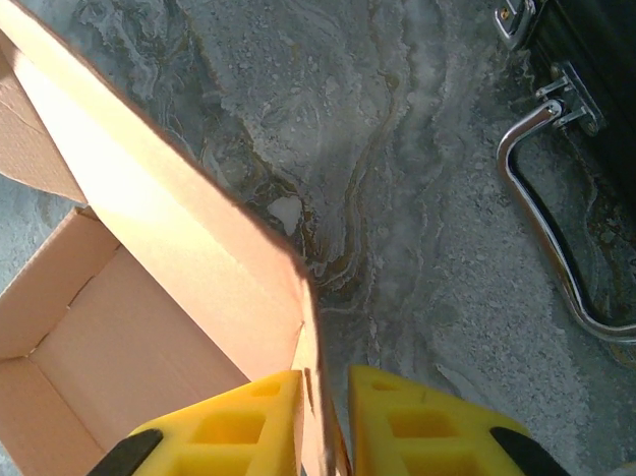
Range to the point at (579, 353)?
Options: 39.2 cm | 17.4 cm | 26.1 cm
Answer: 17.4 cm
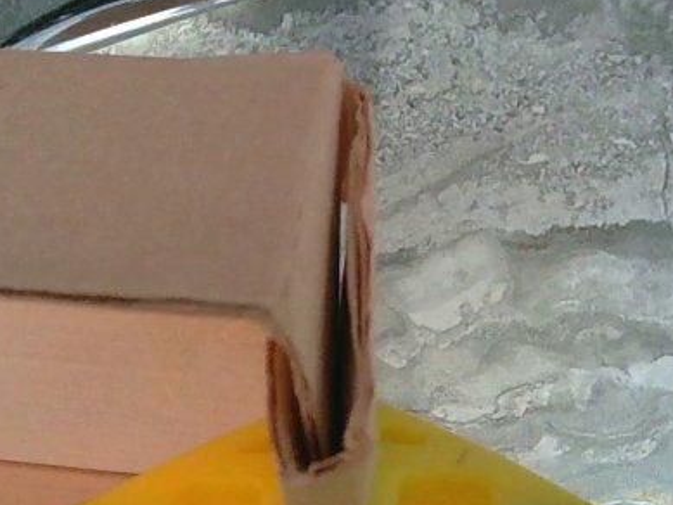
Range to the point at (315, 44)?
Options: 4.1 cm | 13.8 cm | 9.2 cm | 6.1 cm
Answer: 13.8 cm
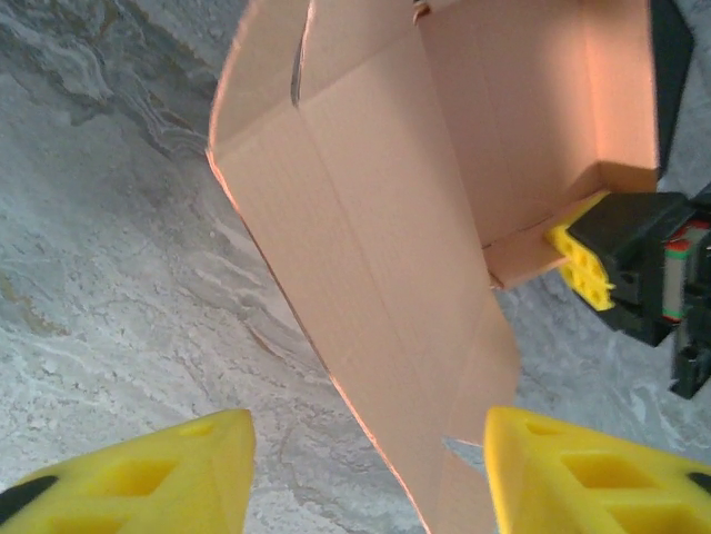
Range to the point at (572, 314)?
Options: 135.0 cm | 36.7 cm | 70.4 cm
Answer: 36.7 cm
